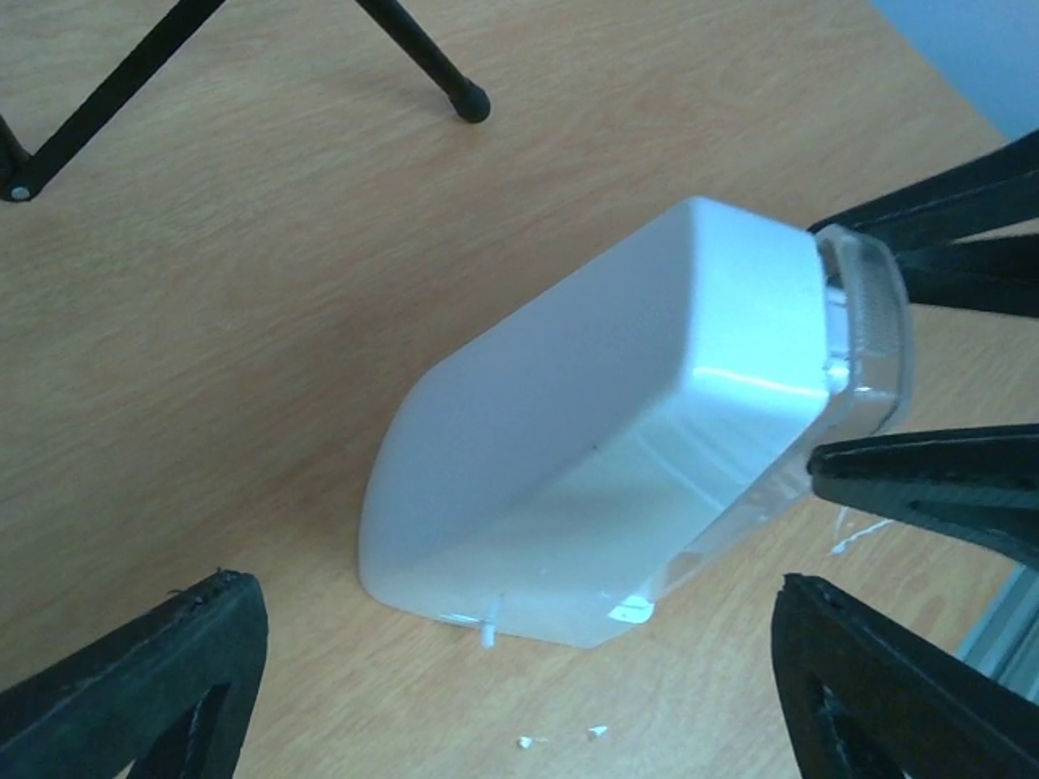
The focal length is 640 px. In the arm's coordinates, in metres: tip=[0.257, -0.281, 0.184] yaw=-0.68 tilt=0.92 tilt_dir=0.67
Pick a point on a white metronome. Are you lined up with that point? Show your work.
White metronome: pixel (596, 447)
Where the gripper would land if it went straight down: (396, 649)
Error right in the picture ≈ 0.017 m
Error up in the picture ≈ 0.029 m
Picture right, in the arm's axes = (cos(yaw), sin(yaw)) = (cos(-0.68), sin(-0.68)) = (0.778, -0.629)
Picture up, in the arm's axes = (-sin(yaw), cos(yaw)) = (0.629, 0.778)
Move = error right × picture right + error up × picture up = 0.017 × (0.778, -0.629) + 0.029 × (0.629, 0.778) = (0.031, 0.012) m
New position = tip + move = (0.257, -0.281) + (0.031, 0.012) = (0.288, -0.269) m
Distance to move = √(0.031² + 0.012²) = 0.033 m
Lined up (within 0.02 m)? 0.033 ≥ 0.02, so no
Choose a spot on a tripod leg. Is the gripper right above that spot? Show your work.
Tripod leg: pixel (471, 101)
Where the gripper would land if it went straight down: (396, 649)
Error right in the picture ≈ 0.013 m
Error up in the picture ≈ 0.273 m
Picture right, in the arm's axes = (cos(yaw), sin(yaw)) = (cos(-0.68), sin(-0.68)) = (0.778, -0.629)
Picture up, in the arm's axes = (-sin(yaw), cos(yaw)) = (0.629, 0.778)
Move = error right × picture right + error up × picture up = 0.013 × (0.778, -0.629) + 0.273 × (0.629, 0.778) = (0.182, 0.204) m
New position = tip + move = (0.257, -0.281) + (0.182, 0.204) = (0.439, -0.077) m
Distance to move = √(0.182² + 0.204²) = 0.273 m
Lined up (within 0.02 m)? 0.273 ≥ 0.02, so no
